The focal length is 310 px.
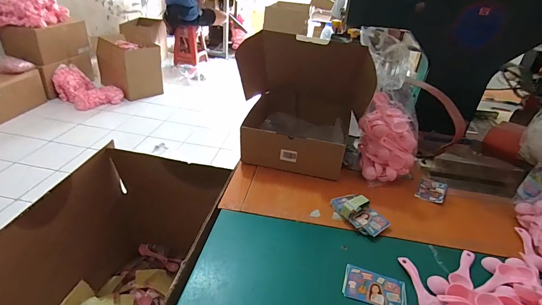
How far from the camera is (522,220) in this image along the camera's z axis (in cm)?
66.6

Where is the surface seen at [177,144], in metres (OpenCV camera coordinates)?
(-0.723, -0.062, 2.401)

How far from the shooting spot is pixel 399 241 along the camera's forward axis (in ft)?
1.957

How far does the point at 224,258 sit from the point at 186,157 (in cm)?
180.3

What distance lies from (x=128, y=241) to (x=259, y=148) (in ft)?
2.081

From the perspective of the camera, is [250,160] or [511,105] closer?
[250,160]

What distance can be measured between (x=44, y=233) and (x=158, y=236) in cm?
46.3

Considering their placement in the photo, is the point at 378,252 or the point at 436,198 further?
the point at 436,198

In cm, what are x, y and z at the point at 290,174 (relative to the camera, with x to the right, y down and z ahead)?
(4.8, 5.5, 77.3)

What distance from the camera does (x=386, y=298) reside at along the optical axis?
1.615ft

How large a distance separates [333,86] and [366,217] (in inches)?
17.46

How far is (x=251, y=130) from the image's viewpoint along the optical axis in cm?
74.4

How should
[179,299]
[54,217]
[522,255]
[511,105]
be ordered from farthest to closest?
1. [511,105]
2. [54,217]
3. [522,255]
4. [179,299]

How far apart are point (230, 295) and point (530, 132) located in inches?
32.00

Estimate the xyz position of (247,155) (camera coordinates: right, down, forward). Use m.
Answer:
(-0.059, 0.009, 0.777)

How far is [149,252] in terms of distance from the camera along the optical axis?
1052 millimetres

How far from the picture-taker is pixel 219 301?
0.473 m

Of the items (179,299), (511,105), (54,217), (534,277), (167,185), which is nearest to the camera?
(179,299)

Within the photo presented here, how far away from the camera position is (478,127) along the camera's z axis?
1135mm

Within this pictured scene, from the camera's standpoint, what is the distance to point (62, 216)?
0.713 metres

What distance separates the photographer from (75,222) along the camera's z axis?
2.490ft

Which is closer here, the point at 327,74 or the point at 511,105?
the point at 327,74

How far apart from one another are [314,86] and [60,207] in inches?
28.65
